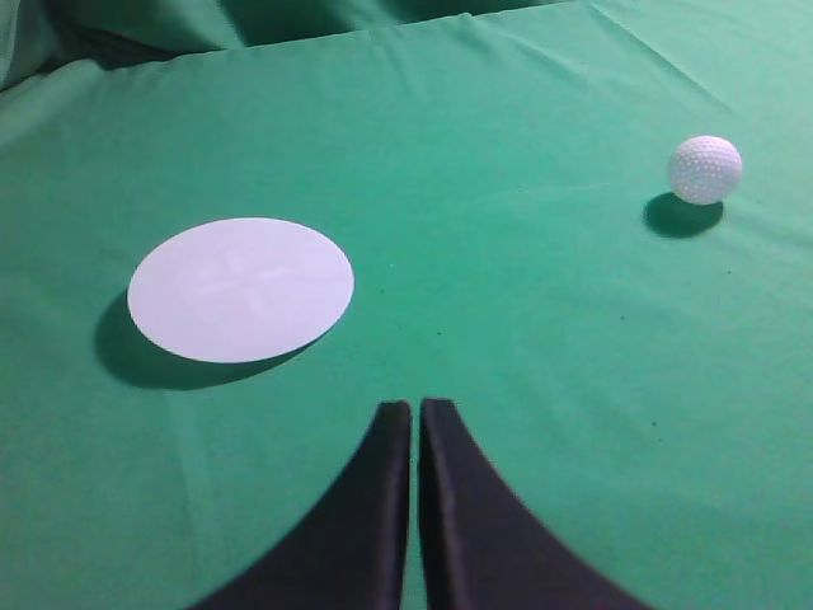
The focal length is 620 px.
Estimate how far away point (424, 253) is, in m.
0.367
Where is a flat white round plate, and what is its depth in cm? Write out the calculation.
Position in the image: (243, 286)
Edges: (127, 290), (352, 290)
Apparent size = 352 - 127 = 225 px
Real size ≈ 11.9 cm
Distance = focal length · real size / apparent size = 620 · 11.9 / 225 = 32.8 cm
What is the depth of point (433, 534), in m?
0.083
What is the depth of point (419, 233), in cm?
38.2
